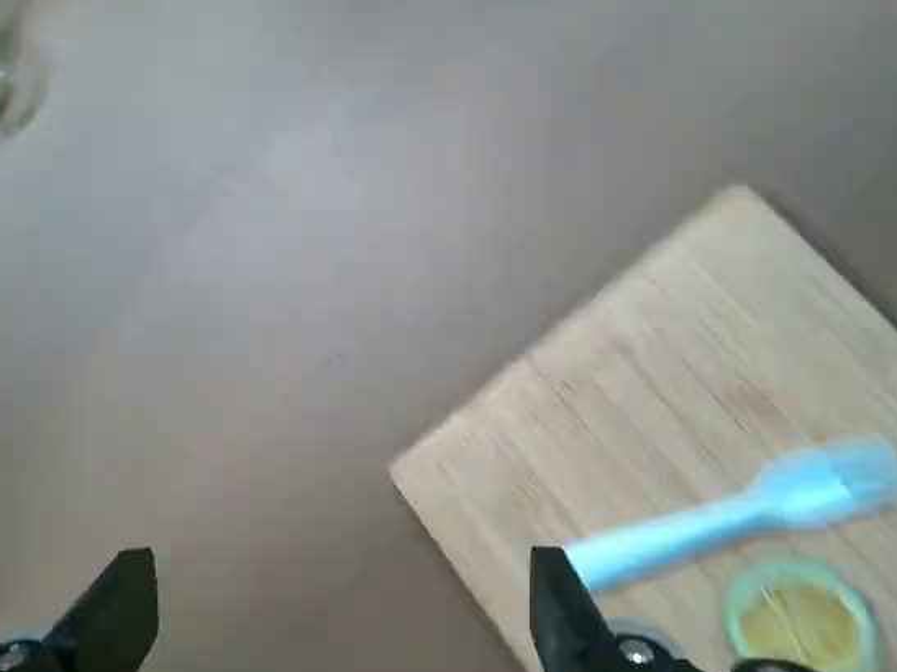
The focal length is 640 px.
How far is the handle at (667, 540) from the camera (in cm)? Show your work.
True span ≈ 2.3 cm
Edge pixels: (659, 516), (674, 561)
Apparent span = √((674 − 659)² + (561 − 516)²) = 47 px
Depth = focal length × true span / apparent span = 640 × 2.3 / 47 = 31.3 cm
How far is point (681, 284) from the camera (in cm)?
31.7
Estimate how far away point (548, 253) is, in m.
0.351
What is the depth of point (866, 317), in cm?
28.5
